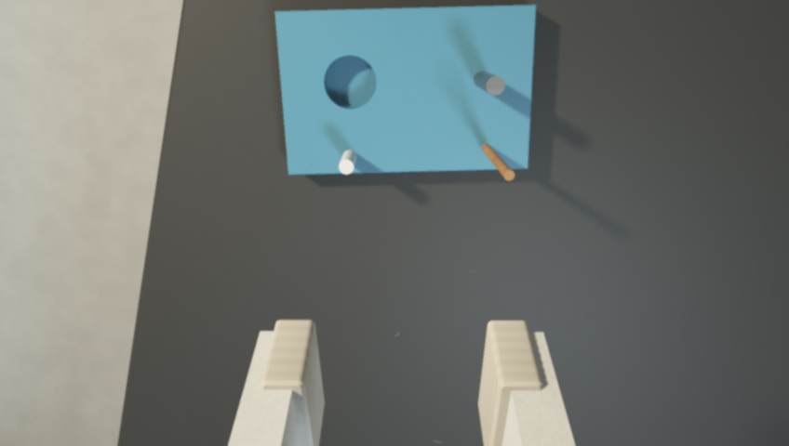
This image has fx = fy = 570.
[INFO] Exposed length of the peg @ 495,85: 1.5 in
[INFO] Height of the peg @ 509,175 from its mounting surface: 2.3 in
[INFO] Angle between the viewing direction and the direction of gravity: 18 deg
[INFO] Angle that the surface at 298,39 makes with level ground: 0 deg
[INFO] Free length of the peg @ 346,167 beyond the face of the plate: 0.9 in
